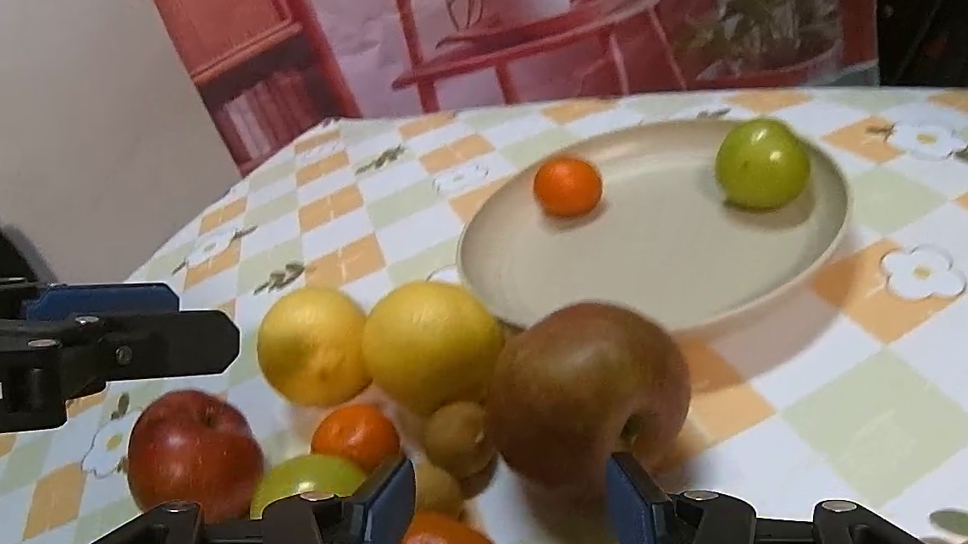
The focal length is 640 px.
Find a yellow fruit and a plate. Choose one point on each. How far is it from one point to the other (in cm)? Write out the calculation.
Yellow fruit: pixel (308, 343), depth ≈ 26.5 cm
Plate: pixel (661, 249), depth ≈ 30.9 cm
Gap across the image ≈ 16.9 cm
Depth gap = 30.9 - 26.5 = 4.4 cm
Distance = √(gap across the image² + depth gap²) = √(16.9² + 4.4²) = 17.5 cm
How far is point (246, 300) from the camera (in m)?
0.415
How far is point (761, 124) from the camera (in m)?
0.289
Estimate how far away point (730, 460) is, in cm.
20.6
